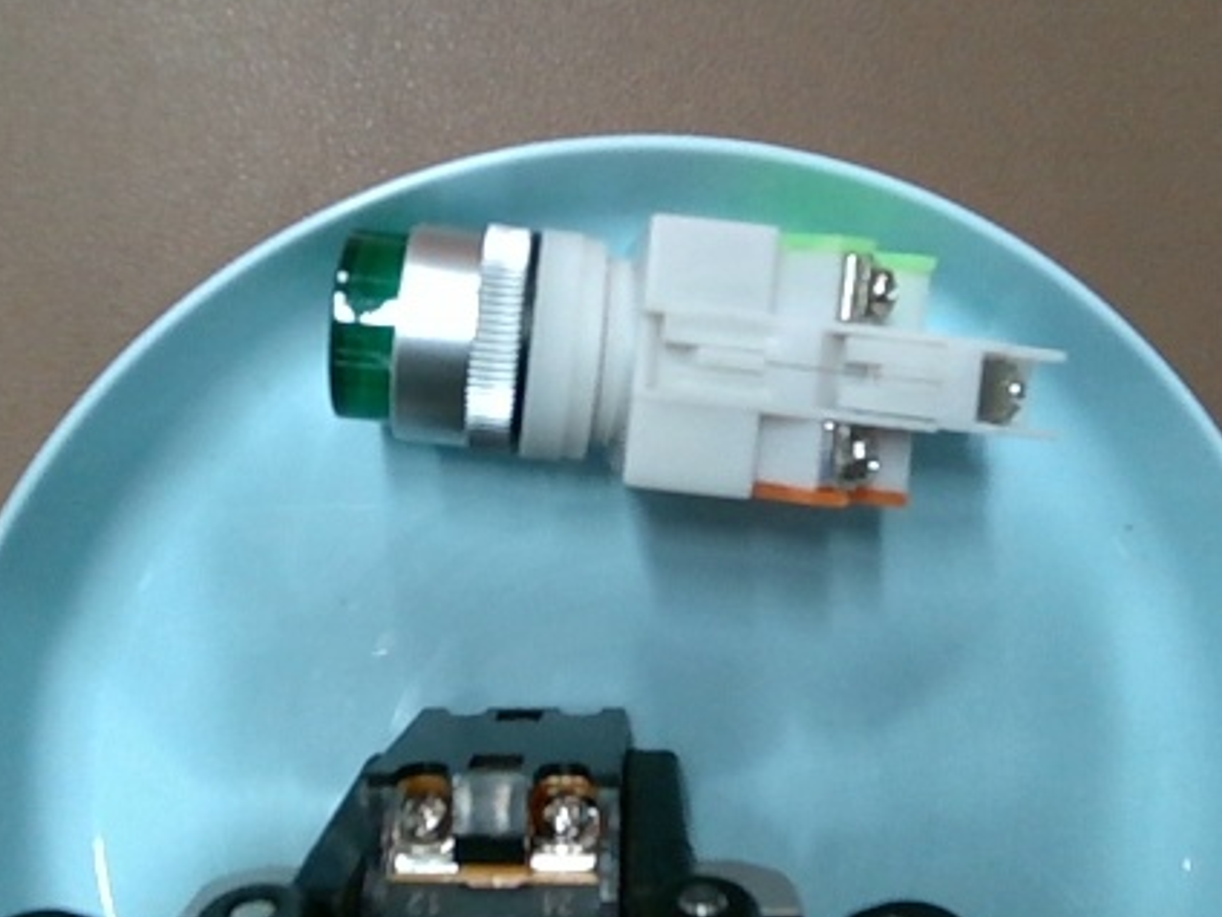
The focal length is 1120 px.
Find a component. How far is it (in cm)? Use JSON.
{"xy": [742, 361], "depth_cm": 12.3}
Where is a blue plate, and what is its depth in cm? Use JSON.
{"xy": [1018, 702], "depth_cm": 16.1}
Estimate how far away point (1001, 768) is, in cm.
16.2
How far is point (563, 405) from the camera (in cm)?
12.9
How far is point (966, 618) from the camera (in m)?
0.16
